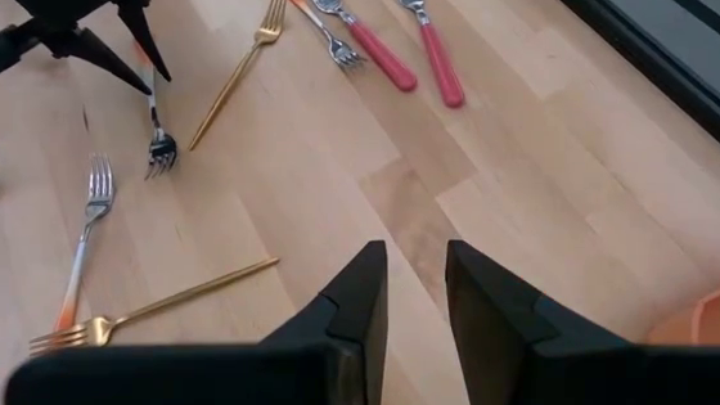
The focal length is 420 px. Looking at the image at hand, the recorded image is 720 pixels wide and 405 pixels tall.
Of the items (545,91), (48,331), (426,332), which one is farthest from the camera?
(545,91)

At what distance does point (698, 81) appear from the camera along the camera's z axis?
353 mm

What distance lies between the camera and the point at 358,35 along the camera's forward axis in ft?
1.398

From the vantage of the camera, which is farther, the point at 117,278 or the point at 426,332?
the point at 117,278

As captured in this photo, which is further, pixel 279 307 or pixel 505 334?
pixel 279 307

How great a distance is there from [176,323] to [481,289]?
0.306 m

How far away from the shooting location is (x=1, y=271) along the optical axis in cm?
35.7

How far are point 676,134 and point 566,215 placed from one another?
13.3 centimetres

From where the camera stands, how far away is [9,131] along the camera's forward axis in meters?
0.417

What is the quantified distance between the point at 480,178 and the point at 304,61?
0.693 feet

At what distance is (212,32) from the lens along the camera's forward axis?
0.449 metres

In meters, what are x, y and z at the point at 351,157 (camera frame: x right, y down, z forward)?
(-0.007, -0.040, 0.372)

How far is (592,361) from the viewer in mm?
47

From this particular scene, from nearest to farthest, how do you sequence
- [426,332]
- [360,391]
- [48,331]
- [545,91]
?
[360,391] → [426,332] → [48,331] → [545,91]

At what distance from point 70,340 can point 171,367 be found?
1.202 ft

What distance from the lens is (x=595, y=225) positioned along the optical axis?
328mm

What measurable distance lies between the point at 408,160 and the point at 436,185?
35 millimetres

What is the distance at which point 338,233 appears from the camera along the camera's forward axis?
0.345m

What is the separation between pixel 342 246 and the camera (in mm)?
340

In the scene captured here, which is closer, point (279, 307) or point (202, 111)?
point (279, 307)

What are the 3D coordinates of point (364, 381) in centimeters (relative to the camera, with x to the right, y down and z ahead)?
(0.1, 2.8, 6.5)

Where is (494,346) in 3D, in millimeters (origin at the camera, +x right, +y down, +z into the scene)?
(25, 26, 75)

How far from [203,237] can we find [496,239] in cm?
24.1
